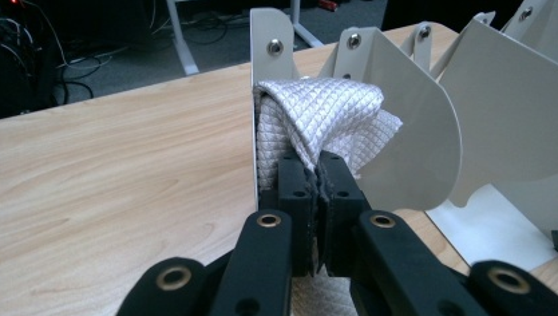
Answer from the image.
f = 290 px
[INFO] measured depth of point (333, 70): 19.6 centimetres.
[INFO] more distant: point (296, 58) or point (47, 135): Point (296, 58).
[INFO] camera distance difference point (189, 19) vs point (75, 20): 42.7 centimetres.
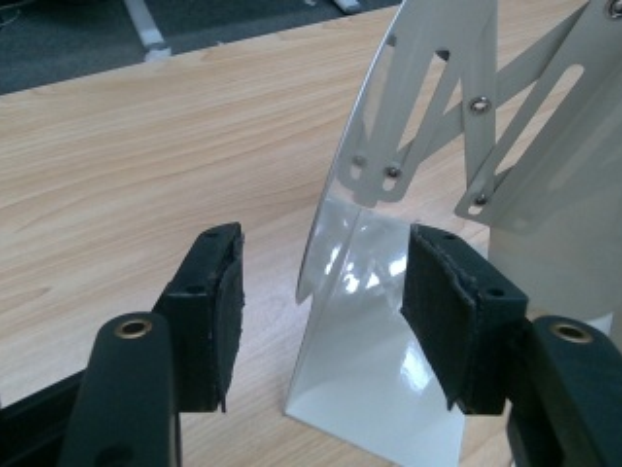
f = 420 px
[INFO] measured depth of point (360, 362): 22.2 centimetres.
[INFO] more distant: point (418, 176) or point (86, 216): Point (418, 176).
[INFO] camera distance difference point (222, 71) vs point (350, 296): 9.9 centimetres.
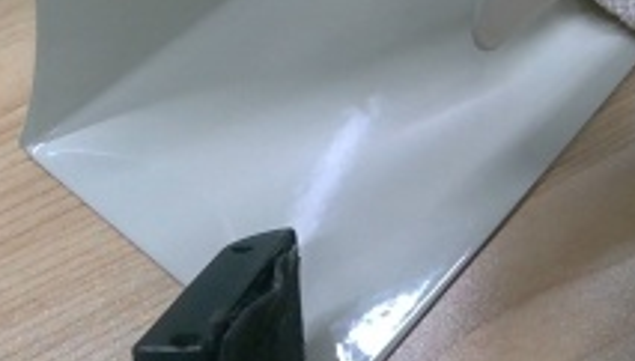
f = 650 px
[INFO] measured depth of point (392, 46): 14.4 centimetres.
